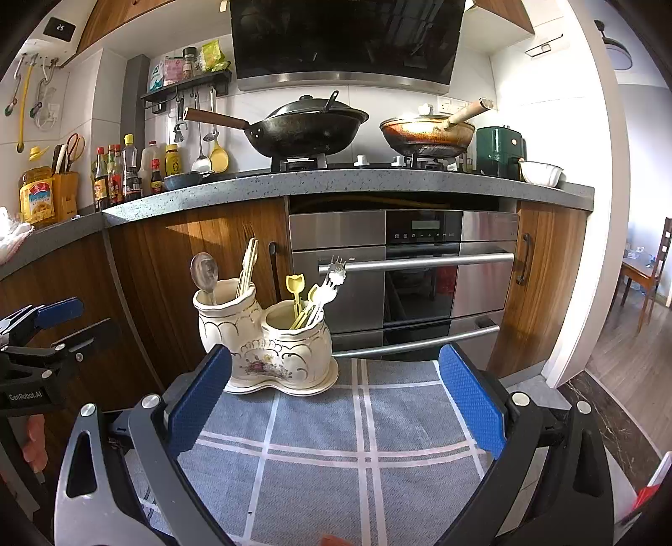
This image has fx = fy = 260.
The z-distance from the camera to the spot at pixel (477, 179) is 18.8 in.
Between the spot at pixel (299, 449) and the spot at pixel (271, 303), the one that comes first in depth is the spot at pixel (299, 449).
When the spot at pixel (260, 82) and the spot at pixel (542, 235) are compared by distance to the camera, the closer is the spot at pixel (542, 235).
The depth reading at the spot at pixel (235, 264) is 20.4 in.
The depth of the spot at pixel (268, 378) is 12.6 in.
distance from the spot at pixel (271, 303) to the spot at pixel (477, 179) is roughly 21.0 in
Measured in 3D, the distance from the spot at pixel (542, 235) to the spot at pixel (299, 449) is 31.4 in.
